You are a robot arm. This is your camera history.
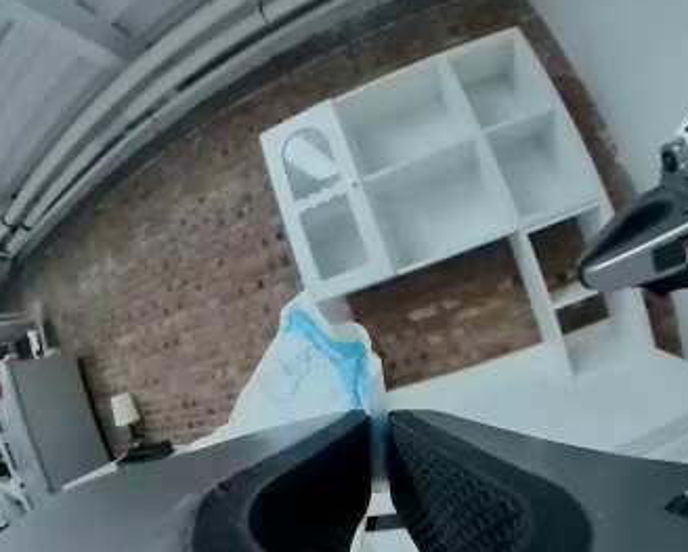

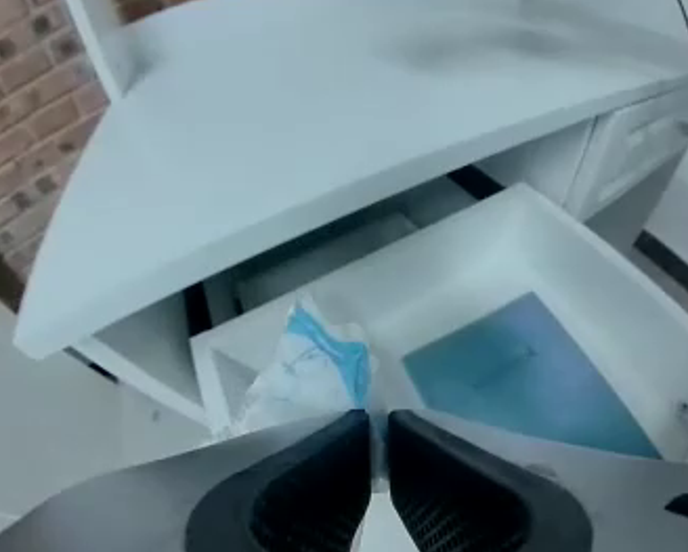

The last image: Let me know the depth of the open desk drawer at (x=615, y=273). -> 214 mm.
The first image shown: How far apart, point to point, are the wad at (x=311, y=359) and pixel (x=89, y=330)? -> 2548 mm.
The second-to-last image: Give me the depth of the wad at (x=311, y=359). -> 120 mm.
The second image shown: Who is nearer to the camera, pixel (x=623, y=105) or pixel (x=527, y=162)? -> Pixel (x=623, y=105).
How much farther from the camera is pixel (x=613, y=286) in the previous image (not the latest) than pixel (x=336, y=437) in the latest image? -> 107 mm.
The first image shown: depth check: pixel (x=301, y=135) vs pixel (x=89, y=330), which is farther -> Pixel (x=89, y=330).
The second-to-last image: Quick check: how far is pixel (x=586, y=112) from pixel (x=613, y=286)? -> 1327 mm.
